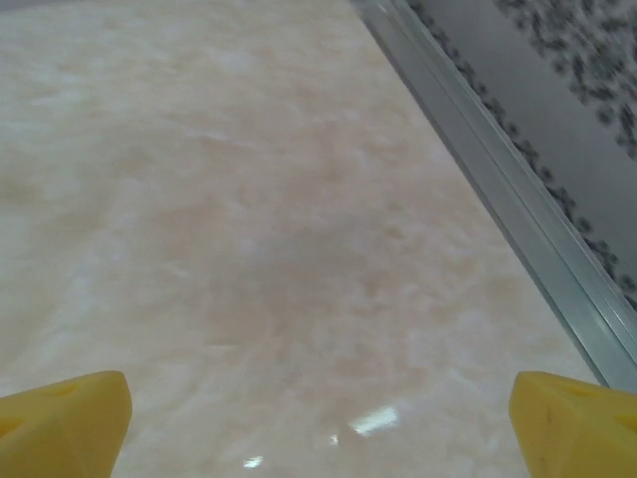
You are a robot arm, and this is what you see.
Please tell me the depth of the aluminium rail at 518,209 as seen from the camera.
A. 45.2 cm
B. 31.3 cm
B.
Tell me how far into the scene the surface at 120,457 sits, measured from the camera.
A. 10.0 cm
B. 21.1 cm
B.
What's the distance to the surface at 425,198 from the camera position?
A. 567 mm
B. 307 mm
B.
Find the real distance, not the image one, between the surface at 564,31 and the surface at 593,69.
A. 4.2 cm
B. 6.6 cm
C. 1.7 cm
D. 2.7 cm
A.
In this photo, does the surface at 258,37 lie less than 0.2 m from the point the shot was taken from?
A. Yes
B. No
B.
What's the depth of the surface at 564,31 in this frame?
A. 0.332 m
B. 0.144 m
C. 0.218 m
A.
